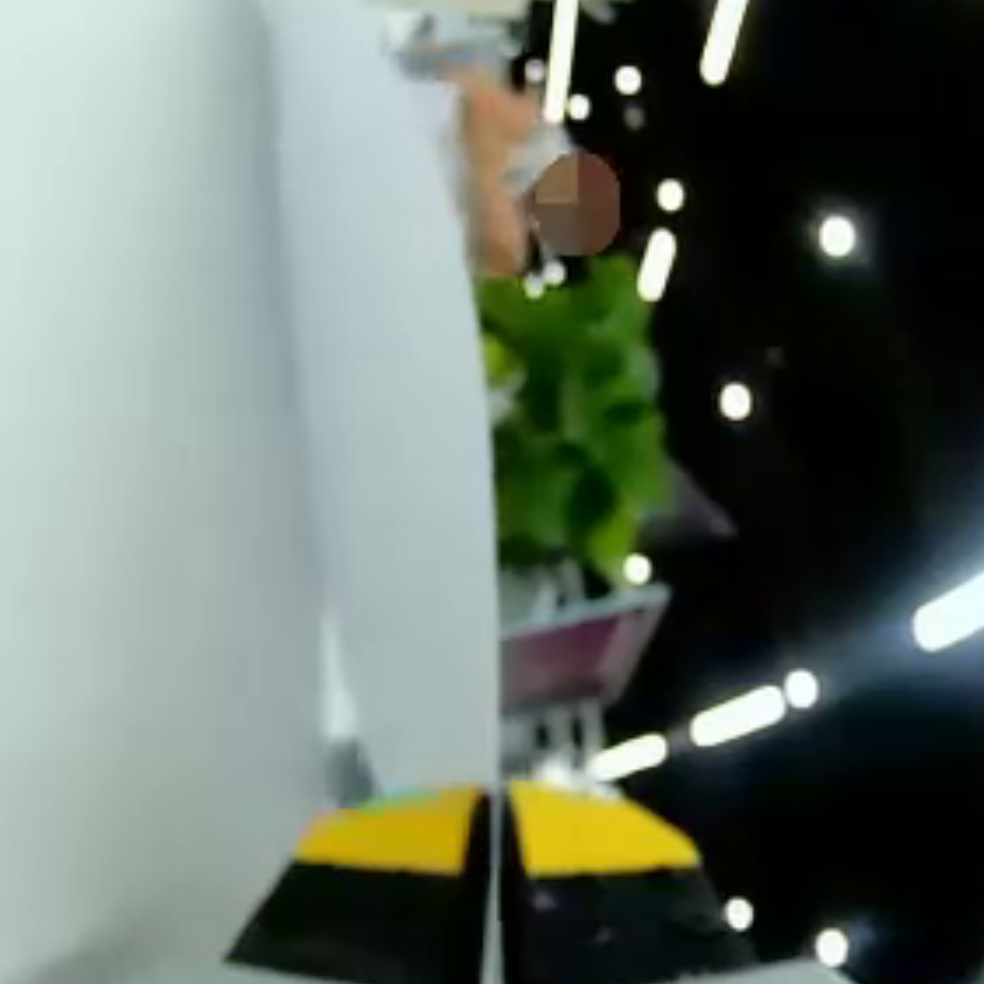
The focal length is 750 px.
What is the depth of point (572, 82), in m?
5.300
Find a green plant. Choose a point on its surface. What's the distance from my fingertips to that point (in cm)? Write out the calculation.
Where the fingertips would meet: pixel (503, 736), depth: about 12.4 cm
Green plant: pixel (583, 470), depth: about 67.9 cm
Ahead = object depth - fingertip depth = 67.9 - 12.4 = 55.5 cm
Right of the fingertips: about 6.1 cm
Down from the fingertips: about -2.9 cm
Straight-line distance = sqrt(ahead^2 + right^2 + down^2) = sqrt(55.5^2 + 6.1^2 + (-2.9)^2) = 55.9 cm
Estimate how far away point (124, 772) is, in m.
0.084
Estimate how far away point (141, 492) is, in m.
0.104
